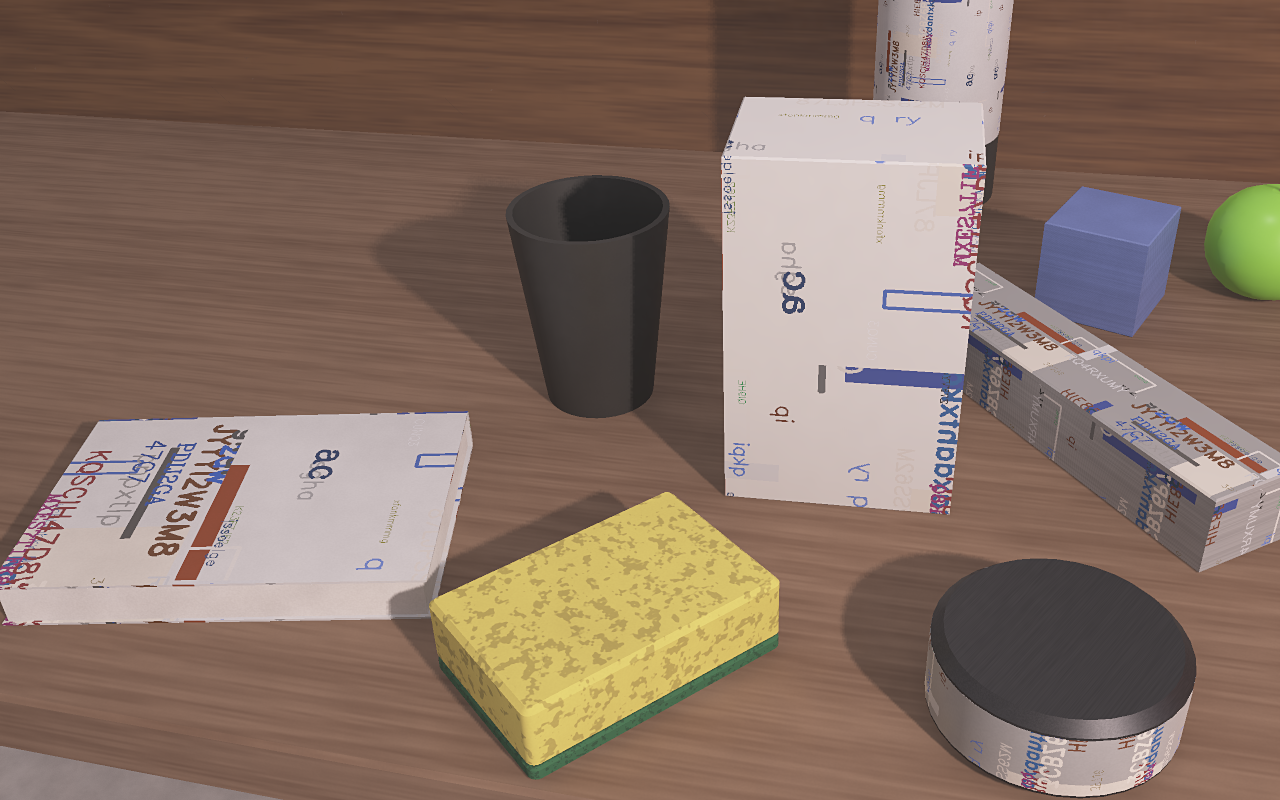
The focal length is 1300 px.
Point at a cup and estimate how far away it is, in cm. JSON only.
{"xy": [593, 287], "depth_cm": 56.9}
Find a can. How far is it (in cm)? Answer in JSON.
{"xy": [1058, 677], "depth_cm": 41.6}
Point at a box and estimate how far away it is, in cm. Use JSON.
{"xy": [848, 297], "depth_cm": 49.7}
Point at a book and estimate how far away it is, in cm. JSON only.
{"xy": [245, 521], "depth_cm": 53.0}
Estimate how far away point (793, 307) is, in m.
0.504
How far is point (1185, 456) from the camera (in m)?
0.511
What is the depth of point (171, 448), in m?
0.577
